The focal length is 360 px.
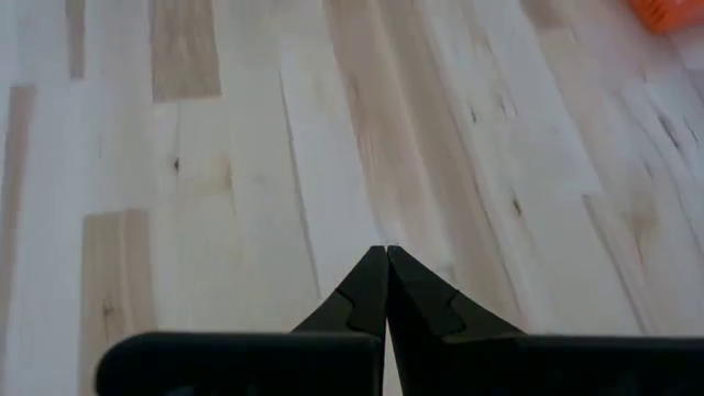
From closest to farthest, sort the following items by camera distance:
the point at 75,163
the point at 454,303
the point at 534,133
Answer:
the point at 454,303, the point at 75,163, the point at 534,133

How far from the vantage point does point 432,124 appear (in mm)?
264

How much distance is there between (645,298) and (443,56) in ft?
0.735

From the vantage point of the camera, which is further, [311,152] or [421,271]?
[311,152]

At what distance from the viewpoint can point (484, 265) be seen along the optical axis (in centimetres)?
23.2

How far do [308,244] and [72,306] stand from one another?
134 mm

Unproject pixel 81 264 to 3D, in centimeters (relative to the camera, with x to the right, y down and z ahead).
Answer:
(-15.6, 3.7, 20.4)

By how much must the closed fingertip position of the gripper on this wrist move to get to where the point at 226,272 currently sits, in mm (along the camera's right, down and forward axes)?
(-86, 25, 103)

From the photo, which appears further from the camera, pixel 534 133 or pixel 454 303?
pixel 534 133

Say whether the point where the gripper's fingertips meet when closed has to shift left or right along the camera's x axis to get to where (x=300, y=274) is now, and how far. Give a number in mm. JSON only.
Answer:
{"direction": "left", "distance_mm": 42}

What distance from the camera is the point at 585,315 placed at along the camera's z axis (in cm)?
22.9

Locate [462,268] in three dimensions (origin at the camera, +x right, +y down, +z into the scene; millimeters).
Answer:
(71, 44, 230)

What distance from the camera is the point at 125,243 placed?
0.211 meters

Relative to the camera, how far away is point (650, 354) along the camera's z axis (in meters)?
0.035

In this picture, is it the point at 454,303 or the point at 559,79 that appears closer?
the point at 454,303

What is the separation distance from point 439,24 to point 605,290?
23.6 centimetres

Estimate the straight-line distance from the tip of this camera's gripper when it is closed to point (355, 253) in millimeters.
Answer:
117

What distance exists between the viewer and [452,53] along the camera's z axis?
0.289 metres

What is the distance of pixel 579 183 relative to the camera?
0.858ft

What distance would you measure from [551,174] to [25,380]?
0.342m

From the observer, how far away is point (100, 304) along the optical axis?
0.199 metres

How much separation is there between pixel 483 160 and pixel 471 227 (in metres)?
0.053

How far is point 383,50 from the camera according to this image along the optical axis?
11.10 inches

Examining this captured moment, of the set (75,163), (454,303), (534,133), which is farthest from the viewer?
(534,133)

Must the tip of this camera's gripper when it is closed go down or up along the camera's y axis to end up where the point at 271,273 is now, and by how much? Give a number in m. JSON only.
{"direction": "down", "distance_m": 0.026}

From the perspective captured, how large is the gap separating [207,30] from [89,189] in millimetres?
142

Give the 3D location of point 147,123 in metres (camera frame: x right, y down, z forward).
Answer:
(-0.137, -0.051, 0.238)
